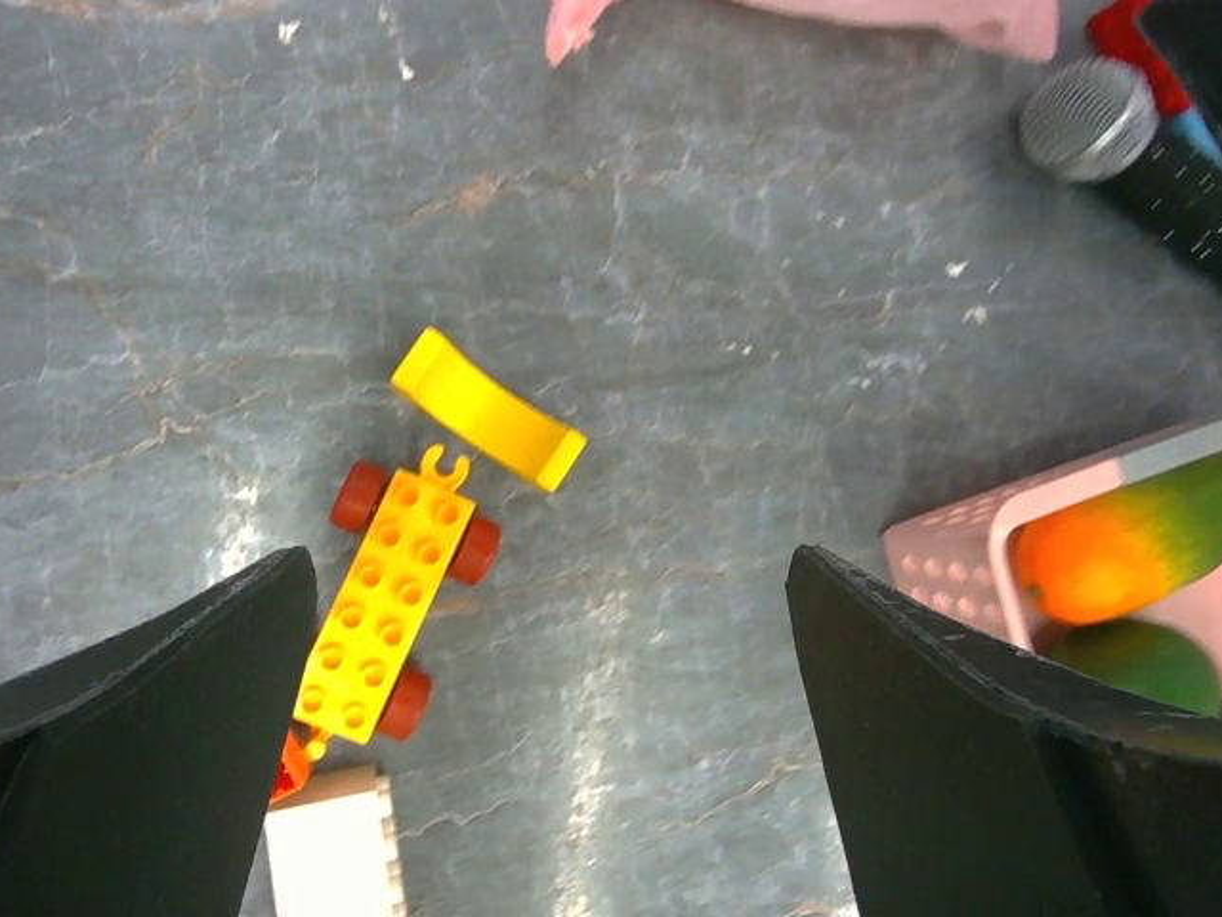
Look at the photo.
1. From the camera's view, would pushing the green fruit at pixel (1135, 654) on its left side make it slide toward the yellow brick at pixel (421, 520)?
no
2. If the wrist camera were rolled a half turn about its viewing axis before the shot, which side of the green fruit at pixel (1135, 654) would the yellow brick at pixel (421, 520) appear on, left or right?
right
